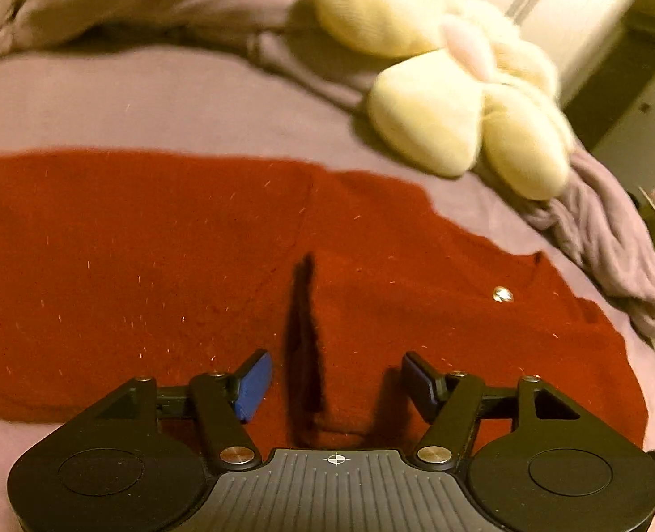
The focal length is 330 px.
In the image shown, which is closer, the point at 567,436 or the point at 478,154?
the point at 567,436

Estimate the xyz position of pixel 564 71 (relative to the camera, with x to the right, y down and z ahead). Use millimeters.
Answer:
(1435, -1212, 1388)

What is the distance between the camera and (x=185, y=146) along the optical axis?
0.773 ft

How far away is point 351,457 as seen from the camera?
60 mm

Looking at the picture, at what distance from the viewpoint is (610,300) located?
1.293 ft

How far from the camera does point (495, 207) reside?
0.39 meters

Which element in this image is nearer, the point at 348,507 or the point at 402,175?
the point at 348,507

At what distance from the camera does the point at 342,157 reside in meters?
0.31

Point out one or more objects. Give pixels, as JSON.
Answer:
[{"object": "red garment", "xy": [163, 259]}]

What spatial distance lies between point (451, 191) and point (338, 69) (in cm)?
21.3

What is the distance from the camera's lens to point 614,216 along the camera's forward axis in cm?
41.0

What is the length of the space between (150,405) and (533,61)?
75.1cm

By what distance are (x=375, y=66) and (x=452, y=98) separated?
0.11 m

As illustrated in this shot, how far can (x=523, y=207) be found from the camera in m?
0.43

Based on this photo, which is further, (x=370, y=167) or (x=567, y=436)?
(x=370, y=167)

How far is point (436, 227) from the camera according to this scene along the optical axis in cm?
24.7

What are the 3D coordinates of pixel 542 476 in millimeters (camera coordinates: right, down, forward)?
(42, 41, 45)

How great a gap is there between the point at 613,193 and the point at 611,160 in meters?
2.68
